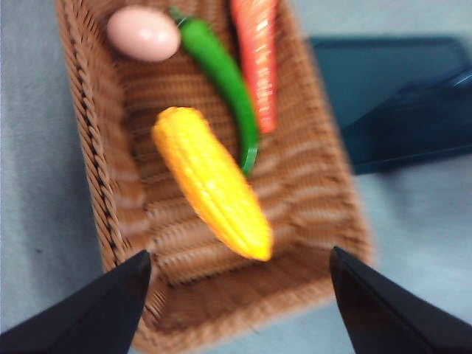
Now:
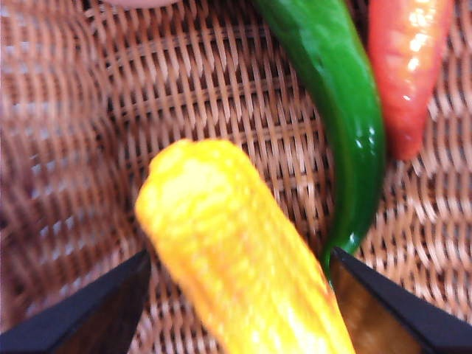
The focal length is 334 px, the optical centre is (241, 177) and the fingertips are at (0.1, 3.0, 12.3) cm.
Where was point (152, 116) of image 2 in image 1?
[147, 111]
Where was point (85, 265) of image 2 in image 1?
[120, 165]
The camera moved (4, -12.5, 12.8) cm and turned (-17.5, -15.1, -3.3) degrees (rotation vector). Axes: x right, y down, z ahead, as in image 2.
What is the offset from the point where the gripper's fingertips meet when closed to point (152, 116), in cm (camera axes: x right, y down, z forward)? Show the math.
Same point in image 1: (147, 111)
Lens distortion: small
Without the rotation = (147, 111) rotated by (17.5, 15.1, 3.3) degrees = (240, -4)
Disparity in y = -4 − 116 = -120 px
Pixels from centre = -4 − 177 = -181 px
Depth = (focal length × move down − pixels from centre × move ahead) ÷ disparity = (334 × (-12.5) − (-181) × 12.8) ÷ (-120) = (-4175 − (-2316.8)) ÷ (-120) = -1858.2 ÷ (-120) = 15.5 cm
Right of the camera = (x − centre x) × depth ÷ focal length = (152 − 241) × 15.5 ÷ 334 = -4.1 cm
Down from the camera = (y − centre y) × depth ÷ focal length = (116 − 177) × 15.5 ÷ 334 = -2.8 cm
From the fingertips = (right, down, depth) − fingertips = (-4.1, -2.8, 15.5) − (0.1, 3.0, 12.3) = (-4.2, -5.8, 3.2) cm
Would the fingertips close on that exact spot? no
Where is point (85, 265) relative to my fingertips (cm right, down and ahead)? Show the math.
Same point in image 1: (120, 165)
Lens distortion: small
Without the rotation = (120, 165) rotated by (17.5, 15.1, 3.3) degrees = (213, 57)
Disparity in y = 57 − 265 = -208 px
Pixels from centre = 57 − 177 = -120 px
Depth = (focal length × move down − pixels from centre × move ahead) ÷ disparity = (334 × (-12.5) − (-120) × 12.8) ÷ (-208) = (-4175 − (-1536)) ÷ (-208) = -2639 ÷ (-208) = 12.7 cm
Right of the camera = (x − centre x) × depth ÷ focal length = (85 − 241) × 12.7 ÷ 334 = -5.9 cm
Down from the camera = (y − centre y) × depth ÷ focal length = (265 − 177) × 12.7 ÷ 334 = 3.3 cm
From the fingertips = (right, down, depth) − fingertips = (-5.9, 3.3, 12.7) − (0.1, 3.0, 12.3) = (-6.0, 0.3, 0.4) cm
Would the fingertips close on that exact spot? no
